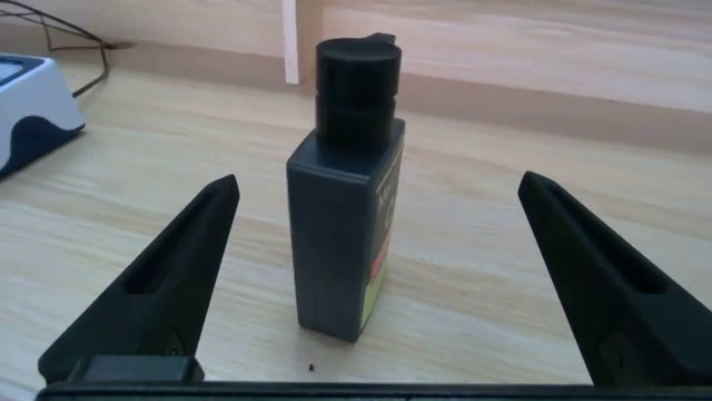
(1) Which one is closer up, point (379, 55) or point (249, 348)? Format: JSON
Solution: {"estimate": "point (379, 55)"}
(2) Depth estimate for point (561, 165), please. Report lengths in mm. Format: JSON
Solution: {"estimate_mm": 332}
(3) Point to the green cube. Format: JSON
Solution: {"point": null}
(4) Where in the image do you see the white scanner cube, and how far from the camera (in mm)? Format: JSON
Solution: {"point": [27, 100], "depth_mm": 293}
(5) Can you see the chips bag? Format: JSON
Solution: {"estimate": false}
